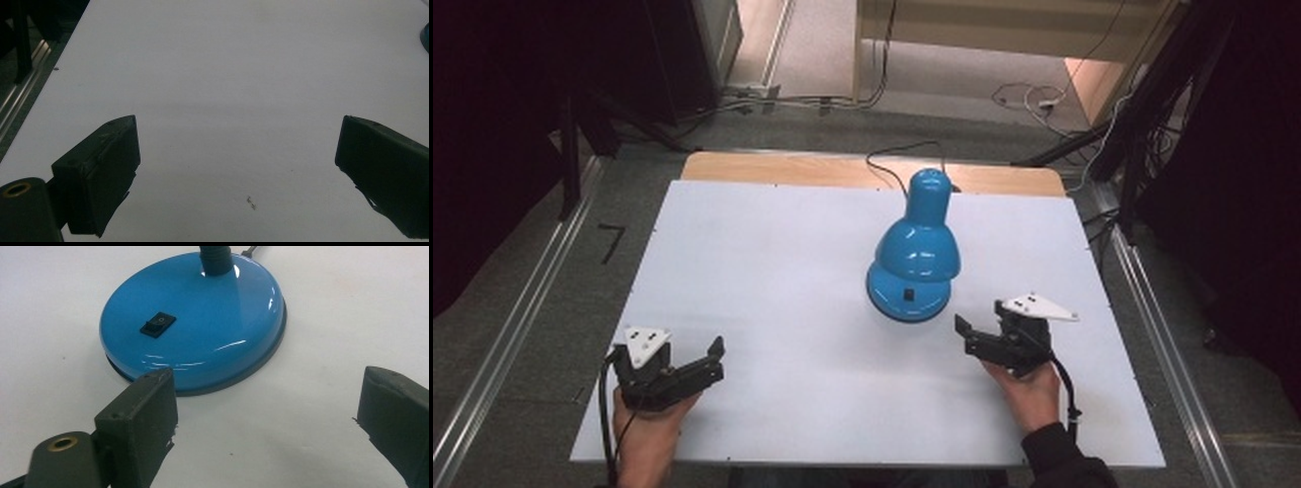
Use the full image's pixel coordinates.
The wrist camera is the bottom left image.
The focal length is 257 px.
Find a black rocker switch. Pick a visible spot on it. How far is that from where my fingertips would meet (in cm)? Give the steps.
Where the fingertips would meet: at (269, 400), depth: about 11.2 cm
Black rocker switch: at (158, 324), depth: about 17.1 cm
Forward = object depth - fingertip depth = 17.1 - 11.2 = 5.9 cm
Right of the fingertips: about -7.0 cm
Down from the fingertips: about -4.7 cm
Distance = sqrt(forward^2 + right^2 + down^2) = sqrt(5.9^2 + (-7.0)^2 + (-4.7)^2) = 10.3 cm
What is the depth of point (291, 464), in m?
0.138
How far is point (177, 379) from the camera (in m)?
0.159
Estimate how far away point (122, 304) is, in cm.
18.9
